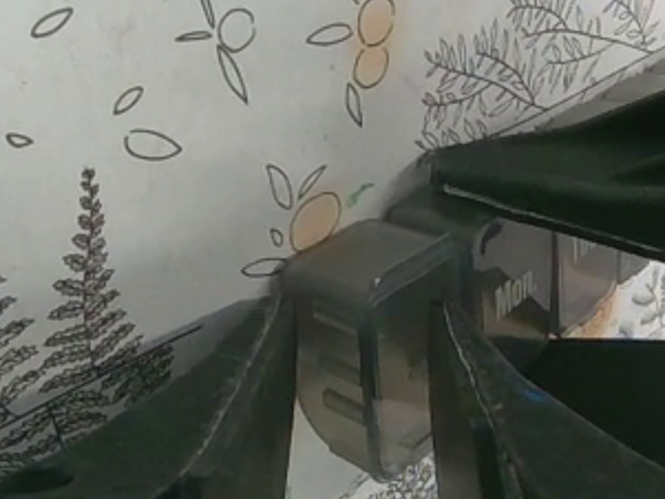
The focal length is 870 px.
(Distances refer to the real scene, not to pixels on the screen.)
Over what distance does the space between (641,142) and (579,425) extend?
86mm

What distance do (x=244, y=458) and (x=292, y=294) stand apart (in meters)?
0.06

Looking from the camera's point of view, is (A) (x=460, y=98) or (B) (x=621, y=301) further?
(B) (x=621, y=301)

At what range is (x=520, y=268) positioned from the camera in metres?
0.17

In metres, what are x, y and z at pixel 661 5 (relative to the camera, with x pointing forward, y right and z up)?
(0.233, 0.091, 0.067)

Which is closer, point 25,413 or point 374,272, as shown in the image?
point 25,413

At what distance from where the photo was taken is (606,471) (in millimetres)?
77

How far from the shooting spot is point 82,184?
116 millimetres

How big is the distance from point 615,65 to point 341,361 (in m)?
0.12

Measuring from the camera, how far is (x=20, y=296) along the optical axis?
0.12 metres

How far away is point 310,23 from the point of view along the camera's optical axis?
13.5 cm

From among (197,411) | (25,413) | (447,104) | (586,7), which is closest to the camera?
(197,411)

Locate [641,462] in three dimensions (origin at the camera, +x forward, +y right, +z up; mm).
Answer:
(81, 29, -20)

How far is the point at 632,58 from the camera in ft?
0.76

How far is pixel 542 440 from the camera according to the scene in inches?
3.39

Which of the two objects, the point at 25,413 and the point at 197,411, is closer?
the point at 197,411

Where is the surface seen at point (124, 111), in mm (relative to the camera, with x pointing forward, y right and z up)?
(116, -28, 18)

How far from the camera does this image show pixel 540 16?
187mm

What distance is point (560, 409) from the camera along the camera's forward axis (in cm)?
9.6

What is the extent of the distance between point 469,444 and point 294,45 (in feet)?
0.24

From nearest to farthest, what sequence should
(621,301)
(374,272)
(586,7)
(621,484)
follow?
(621,484) < (374,272) < (586,7) < (621,301)
